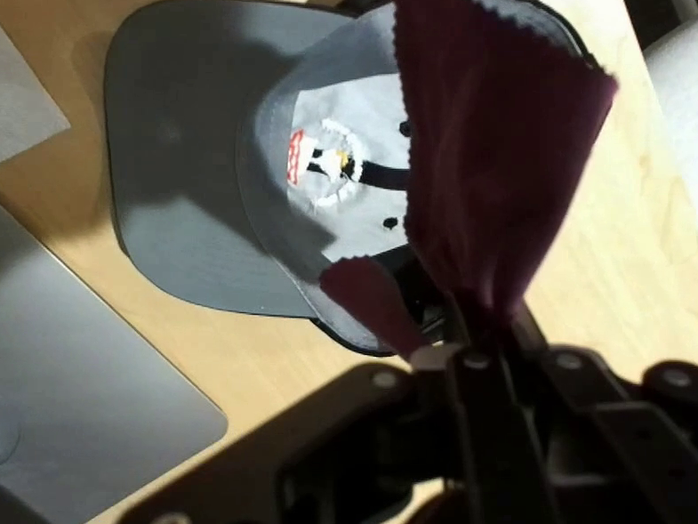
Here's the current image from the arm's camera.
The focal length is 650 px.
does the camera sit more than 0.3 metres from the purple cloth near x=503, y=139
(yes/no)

No

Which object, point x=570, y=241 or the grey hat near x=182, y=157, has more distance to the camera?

Point x=570, y=241

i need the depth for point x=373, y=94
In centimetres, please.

35.8 centimetres

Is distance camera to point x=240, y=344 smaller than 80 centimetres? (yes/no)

Yes

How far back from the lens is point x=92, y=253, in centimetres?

39.3 centimetres

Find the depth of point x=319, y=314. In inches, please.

14.4 inches

